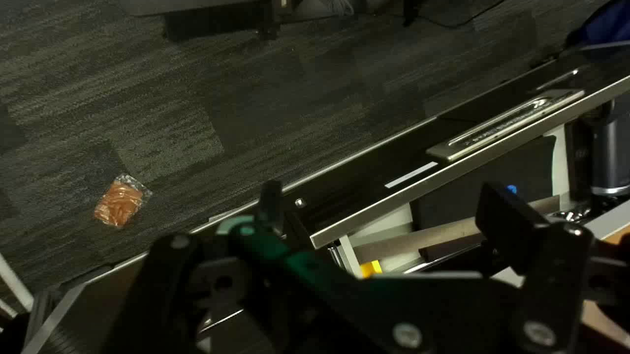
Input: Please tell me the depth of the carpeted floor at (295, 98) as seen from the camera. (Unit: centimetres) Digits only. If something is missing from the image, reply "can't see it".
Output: 119.1
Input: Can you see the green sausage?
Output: No
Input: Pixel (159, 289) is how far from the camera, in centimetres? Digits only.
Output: 8.7
